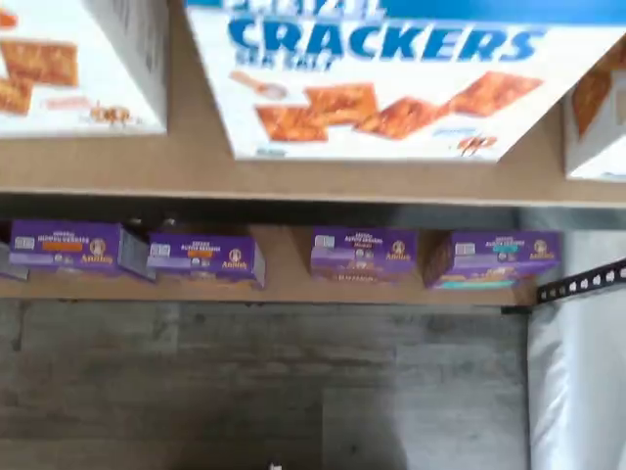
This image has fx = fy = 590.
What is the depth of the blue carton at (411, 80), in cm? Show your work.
Real size ≈ 14.1 cm
Opposite edges: (209, 80), (578, 80)
Apparent size = 578 − 209 = 369 px
Distance = focal length × real size ÷ apparent size = 590 × 14.1 ÷ 369 = 22.5 cm
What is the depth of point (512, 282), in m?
0.910
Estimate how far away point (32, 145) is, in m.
0.318
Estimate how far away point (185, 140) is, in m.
0.319
